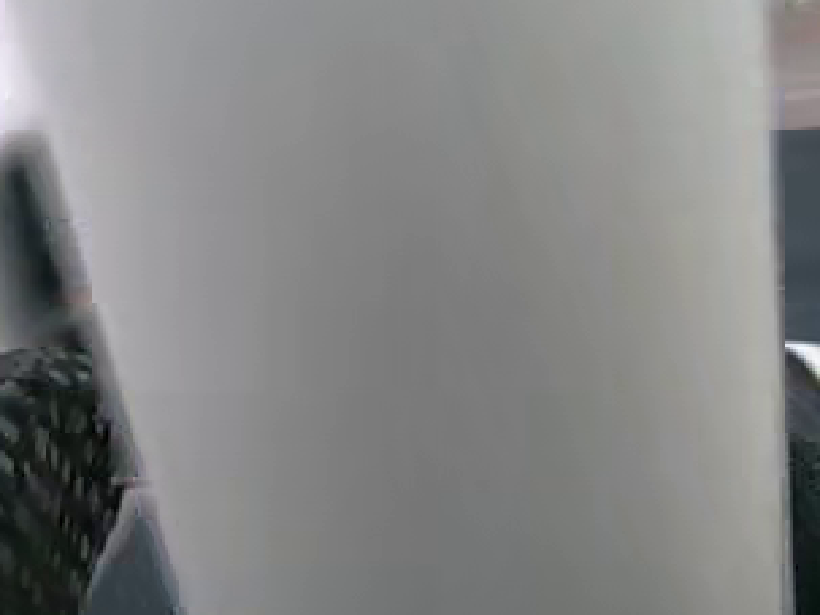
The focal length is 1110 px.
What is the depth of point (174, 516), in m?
0.06
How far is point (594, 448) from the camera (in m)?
0.05
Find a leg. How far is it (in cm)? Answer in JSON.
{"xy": [404, 318], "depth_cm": 5.4}
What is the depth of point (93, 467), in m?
0.08
